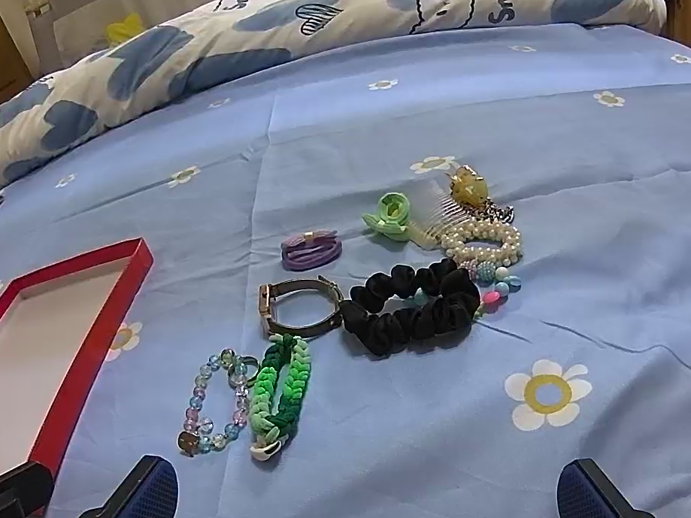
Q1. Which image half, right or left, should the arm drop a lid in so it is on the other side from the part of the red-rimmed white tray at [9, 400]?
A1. right

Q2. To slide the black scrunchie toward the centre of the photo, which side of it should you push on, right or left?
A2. right

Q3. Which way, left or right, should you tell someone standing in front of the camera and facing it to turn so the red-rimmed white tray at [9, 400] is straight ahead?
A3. right

